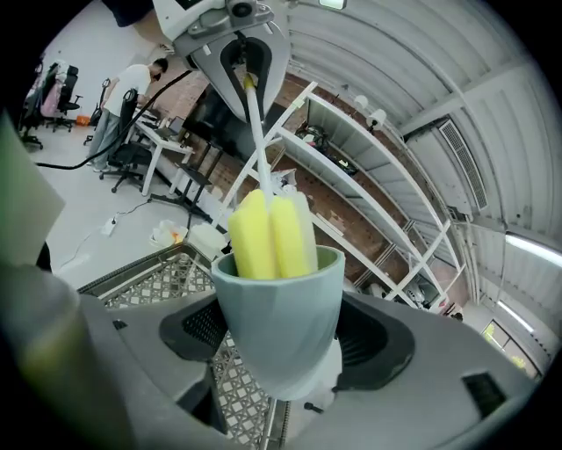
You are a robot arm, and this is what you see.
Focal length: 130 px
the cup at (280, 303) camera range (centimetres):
5
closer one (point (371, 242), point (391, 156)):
point (391, 156)
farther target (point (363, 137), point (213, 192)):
point (213, 192)
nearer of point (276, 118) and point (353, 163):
point (276, 118)
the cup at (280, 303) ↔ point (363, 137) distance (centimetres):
138
